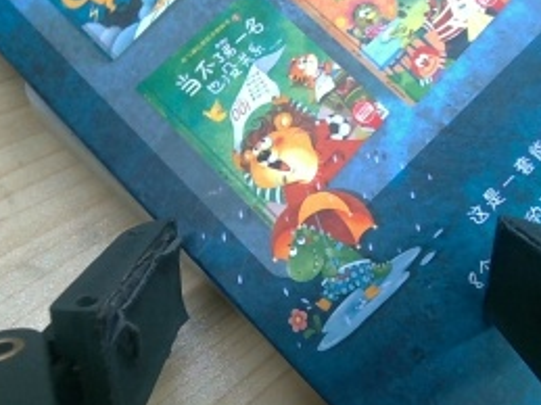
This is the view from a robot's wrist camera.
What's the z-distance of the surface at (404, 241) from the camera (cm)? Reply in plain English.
The estimated depth of the surface at (404, 241) from the camera is 9.8 centimetres.
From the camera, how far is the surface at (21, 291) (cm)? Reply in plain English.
The z-distance from the camera to the surface at (21, 291) is 11.8 centimetres.
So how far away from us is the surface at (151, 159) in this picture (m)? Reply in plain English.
Along the camera's viewing axis, the surface at (151, 159) is 0.104 metres out.
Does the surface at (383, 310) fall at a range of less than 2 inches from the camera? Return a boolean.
false
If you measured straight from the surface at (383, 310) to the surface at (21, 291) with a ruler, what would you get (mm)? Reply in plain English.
Going straight from the surface at (383, 310) to the surface at (21, 291) covers 91 millimetres.
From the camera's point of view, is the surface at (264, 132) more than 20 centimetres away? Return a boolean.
false
